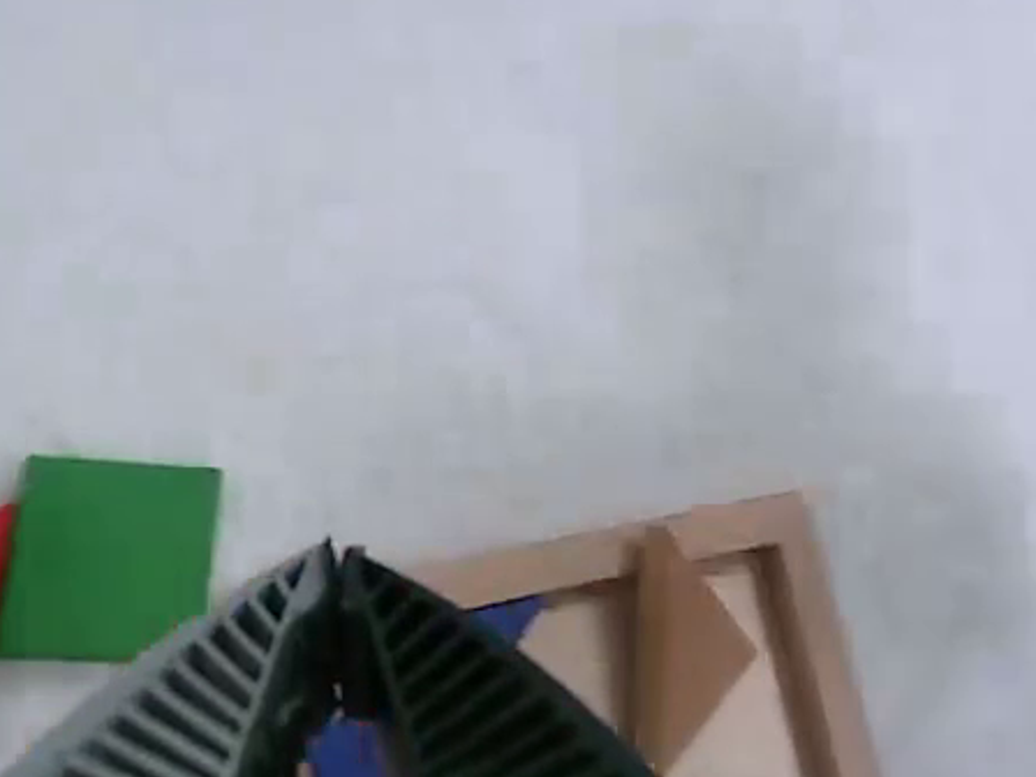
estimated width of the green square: 0.03m.
